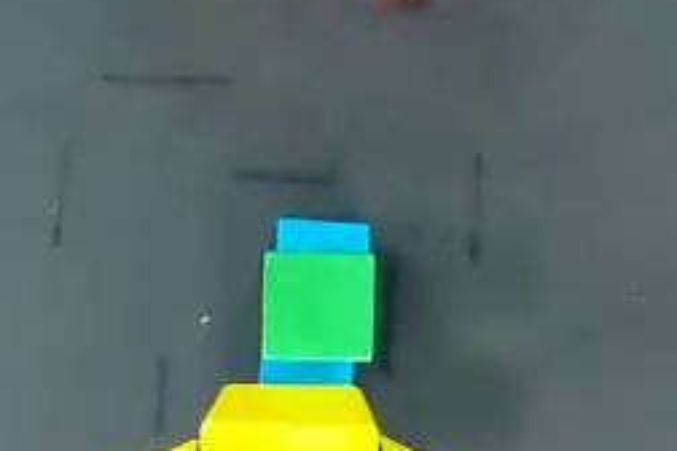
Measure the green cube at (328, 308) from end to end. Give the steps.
True size ≈ 3.0 cm
Opposite edges: (264, 308), (377, 308)
Size in pixels = 377 − 264 = 113 px
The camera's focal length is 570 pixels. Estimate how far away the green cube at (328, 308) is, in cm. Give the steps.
Distance from the camera = focal length × true size / size in pixels = 570 × 3.0 / 113 = 15.1 cm
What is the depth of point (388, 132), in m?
0.216
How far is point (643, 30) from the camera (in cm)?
22.3
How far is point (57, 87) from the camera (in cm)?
21.4
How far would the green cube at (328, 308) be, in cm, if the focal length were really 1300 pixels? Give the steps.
Distance from the camera = focal length × true size / size in pixels = 1300 × 3.0 / 113 = 34.5 cm
